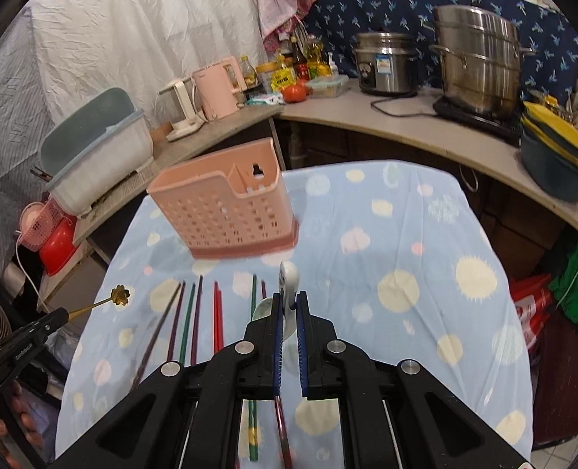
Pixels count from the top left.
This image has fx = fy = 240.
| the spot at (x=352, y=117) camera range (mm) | 616 |
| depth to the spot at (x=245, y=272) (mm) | 333 |
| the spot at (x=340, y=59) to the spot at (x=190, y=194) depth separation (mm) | 774 |
